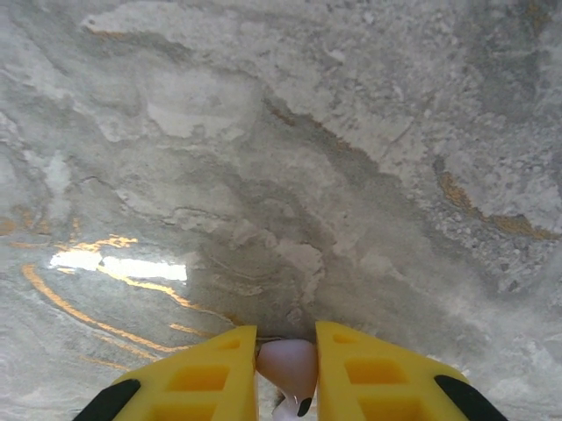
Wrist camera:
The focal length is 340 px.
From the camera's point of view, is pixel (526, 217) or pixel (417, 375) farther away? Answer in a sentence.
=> Measured from the camera, the farther of pixel (417, 375) and pixel (526, 217) is pixel (526, 217).
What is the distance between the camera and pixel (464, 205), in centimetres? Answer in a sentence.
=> The scene depth at pixel (464, 205) is 8.3 cm.
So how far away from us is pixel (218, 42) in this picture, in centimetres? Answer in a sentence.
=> Seen from the camera, pixel (218, 42) lies at a depth of 7.0 cm.
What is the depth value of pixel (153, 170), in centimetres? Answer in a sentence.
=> By my estimate, pixel (153, 170) is 7.8 cm from the camera.
